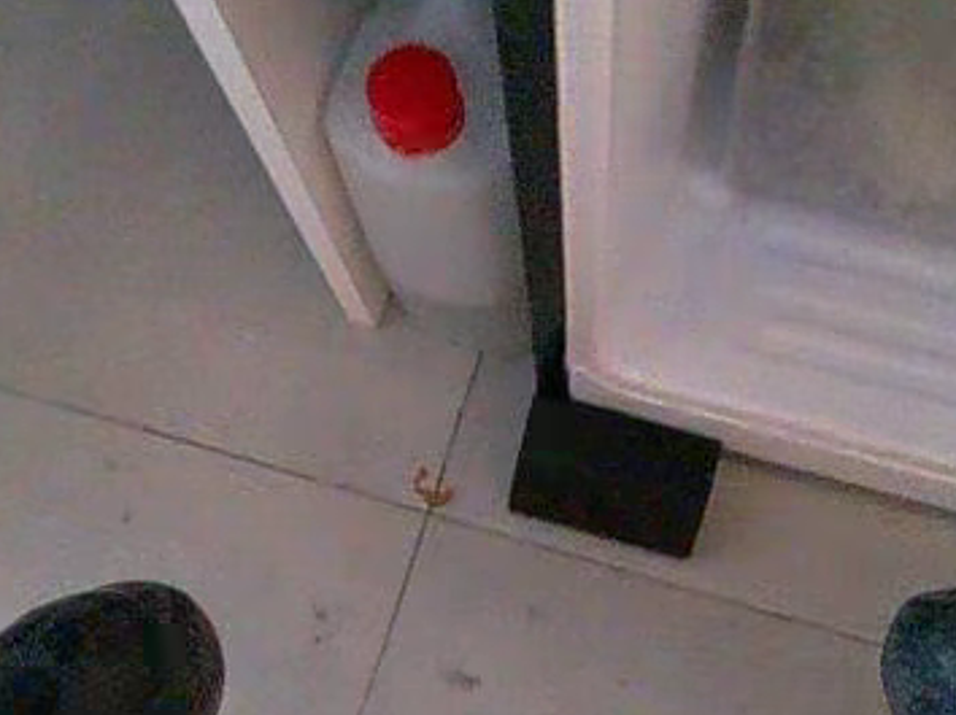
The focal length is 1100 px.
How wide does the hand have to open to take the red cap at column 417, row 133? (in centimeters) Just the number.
4.0
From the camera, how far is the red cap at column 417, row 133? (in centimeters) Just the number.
45.6
